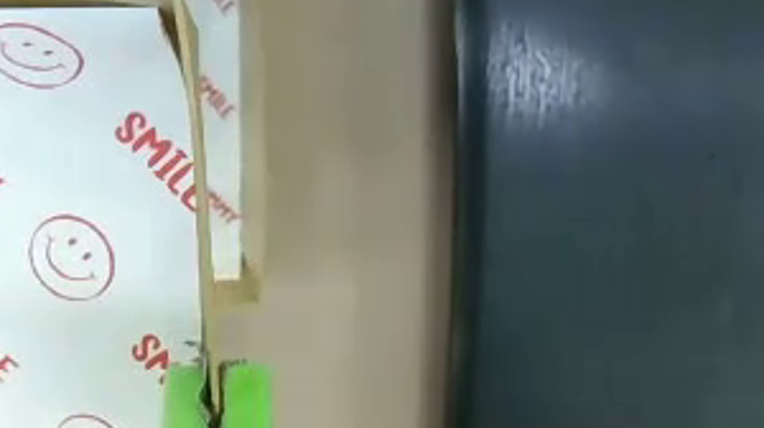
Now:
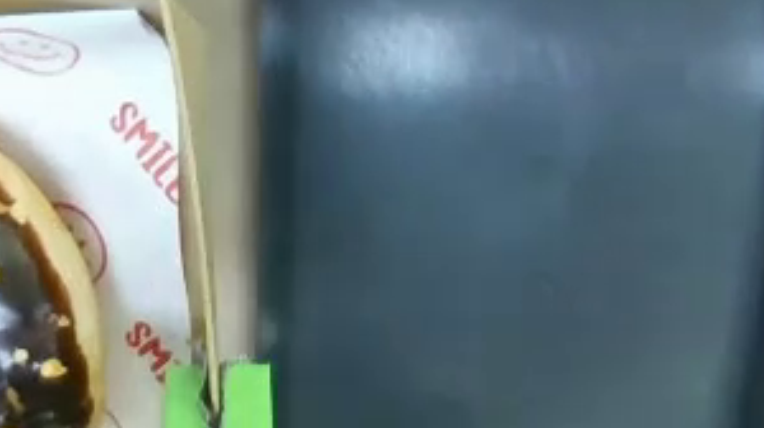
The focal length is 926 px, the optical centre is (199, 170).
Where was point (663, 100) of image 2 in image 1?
out of view
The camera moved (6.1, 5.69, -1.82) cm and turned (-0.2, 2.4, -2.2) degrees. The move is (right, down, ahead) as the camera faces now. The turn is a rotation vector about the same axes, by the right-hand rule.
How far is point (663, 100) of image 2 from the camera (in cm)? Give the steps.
Match in image 1: out of view, so can't triangulate
Depth ≈ 40.5 cm
